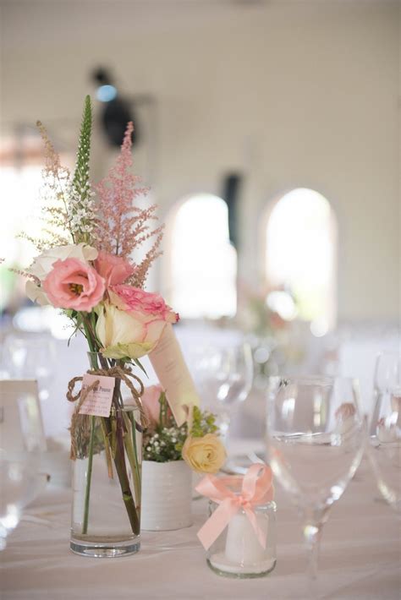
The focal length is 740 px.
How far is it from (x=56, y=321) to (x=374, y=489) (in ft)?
24.5

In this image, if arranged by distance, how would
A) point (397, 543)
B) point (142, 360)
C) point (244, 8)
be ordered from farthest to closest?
point (244, 8) → point (142, 360) → point (397, 543)

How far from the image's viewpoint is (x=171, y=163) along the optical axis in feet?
29.2

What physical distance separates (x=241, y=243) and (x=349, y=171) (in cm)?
149

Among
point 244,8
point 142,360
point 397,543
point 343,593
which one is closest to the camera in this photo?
point 343,593

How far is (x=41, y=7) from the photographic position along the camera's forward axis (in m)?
8.36

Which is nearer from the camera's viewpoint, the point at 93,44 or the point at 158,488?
the point at 158,488

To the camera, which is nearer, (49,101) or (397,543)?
(397,543)

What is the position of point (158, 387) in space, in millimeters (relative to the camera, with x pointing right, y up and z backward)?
(-57, -119, -1010)

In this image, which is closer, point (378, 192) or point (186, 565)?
point (186, 565)

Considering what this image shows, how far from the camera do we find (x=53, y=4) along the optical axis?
8.27 m

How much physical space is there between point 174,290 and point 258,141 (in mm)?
2037

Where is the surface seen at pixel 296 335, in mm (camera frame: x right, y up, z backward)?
(454, -170, -3516)

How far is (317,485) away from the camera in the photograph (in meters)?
0.70

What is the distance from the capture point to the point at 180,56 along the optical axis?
891 cm

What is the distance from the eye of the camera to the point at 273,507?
82 cm

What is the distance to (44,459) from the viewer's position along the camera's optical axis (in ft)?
3.95

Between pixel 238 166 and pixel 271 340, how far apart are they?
5680 mm

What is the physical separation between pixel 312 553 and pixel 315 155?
8122mm

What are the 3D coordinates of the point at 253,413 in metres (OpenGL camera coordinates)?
(0.15, -0.32, -2.06)

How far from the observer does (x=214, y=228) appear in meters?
9.06

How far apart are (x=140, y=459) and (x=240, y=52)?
27.8ft

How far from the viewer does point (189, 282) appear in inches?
359
